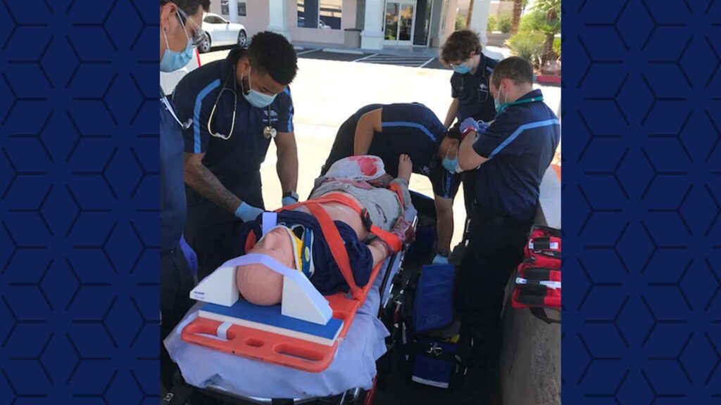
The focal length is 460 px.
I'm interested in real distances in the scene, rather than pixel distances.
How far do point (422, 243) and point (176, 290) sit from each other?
2.29 m

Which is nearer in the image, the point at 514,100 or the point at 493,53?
the point at 514,100

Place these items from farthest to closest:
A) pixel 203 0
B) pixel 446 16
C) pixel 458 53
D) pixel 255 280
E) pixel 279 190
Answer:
pixel 446 16 > pixel 279 190 > pixel 458 53 > pixel 203 0 > pixel 255 280

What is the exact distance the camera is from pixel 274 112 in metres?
2.76

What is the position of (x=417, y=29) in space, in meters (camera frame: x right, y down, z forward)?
(2.65, -8.02, 21.41)

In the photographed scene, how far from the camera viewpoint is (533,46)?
588 inches

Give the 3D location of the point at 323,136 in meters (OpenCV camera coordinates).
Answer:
(-0.56, -1.00, 7.01)

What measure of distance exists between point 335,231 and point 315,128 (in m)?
5.59

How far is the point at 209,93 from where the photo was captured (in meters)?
2.42

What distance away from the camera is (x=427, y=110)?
317 centimetres

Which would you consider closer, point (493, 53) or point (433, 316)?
point (433, 316)

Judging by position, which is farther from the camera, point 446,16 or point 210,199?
point 446,16

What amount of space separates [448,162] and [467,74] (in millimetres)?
1126

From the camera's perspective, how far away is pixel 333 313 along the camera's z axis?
1.83 m

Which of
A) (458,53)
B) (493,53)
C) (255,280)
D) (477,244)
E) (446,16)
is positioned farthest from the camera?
(446,16)

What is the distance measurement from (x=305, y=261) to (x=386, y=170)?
1.68m

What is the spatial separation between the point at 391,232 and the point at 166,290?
1.32 m

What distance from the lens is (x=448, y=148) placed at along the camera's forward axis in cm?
311

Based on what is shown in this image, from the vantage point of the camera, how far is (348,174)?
3.09 m

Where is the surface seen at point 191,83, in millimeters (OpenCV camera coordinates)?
(-894, -630, 2447)

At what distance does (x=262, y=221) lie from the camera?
6.57 feet

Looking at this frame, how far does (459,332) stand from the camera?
2.57m

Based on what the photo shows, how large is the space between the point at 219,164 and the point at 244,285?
3.80ft
